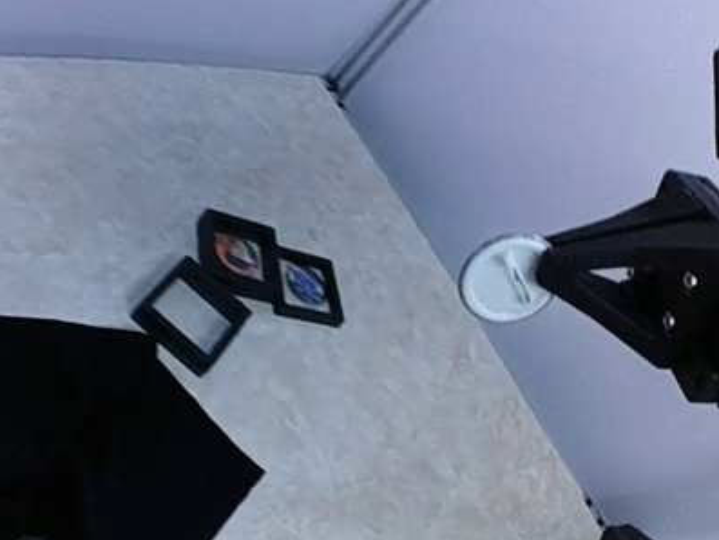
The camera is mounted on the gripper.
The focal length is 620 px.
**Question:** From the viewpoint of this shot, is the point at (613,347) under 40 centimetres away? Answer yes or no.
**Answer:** no

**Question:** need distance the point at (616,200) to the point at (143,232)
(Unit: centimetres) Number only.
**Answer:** 50

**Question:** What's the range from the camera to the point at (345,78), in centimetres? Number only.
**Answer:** 87

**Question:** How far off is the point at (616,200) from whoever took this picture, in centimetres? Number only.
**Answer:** 68

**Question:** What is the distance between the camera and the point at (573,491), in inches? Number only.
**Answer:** 26

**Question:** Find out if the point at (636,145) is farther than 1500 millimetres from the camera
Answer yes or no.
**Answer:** no

